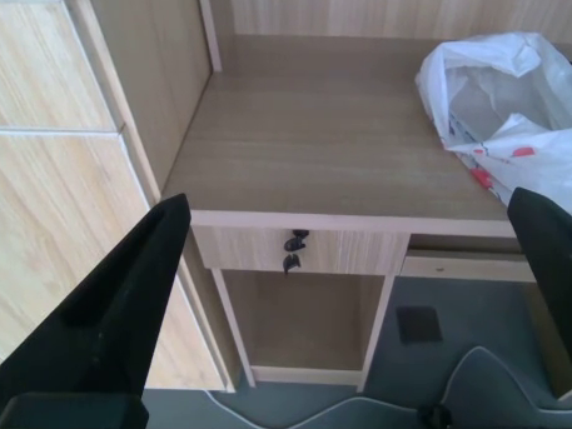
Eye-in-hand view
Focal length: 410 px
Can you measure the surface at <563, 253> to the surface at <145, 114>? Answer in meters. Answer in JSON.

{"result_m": 0.458}

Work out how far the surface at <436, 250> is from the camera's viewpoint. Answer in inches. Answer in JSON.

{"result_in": 22.5}

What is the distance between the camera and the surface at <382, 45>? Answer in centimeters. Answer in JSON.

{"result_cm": 77.8}

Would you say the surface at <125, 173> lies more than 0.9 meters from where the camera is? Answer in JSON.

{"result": false}

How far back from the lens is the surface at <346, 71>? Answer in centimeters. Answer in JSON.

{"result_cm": 72.0}

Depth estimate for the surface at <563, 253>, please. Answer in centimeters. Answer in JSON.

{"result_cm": 9.7}

